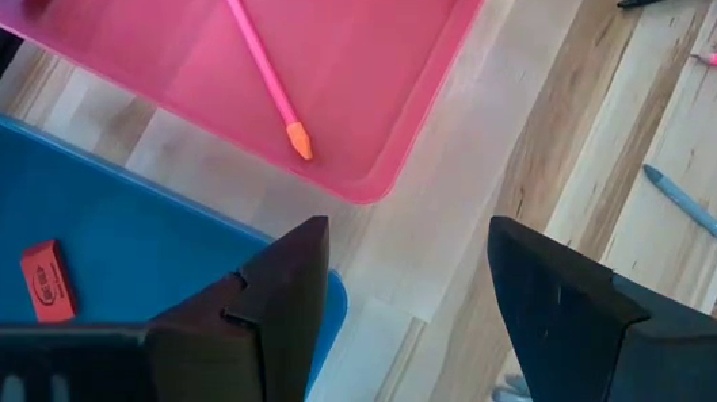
Q: If the centre marker had to be moved to sit on the red eraser, should the marker go left or right?
A: left
Q: From the wrist camera's view, on which side of the gripper, right or left, could another object sit while sharing the red eraser's side?
A: left
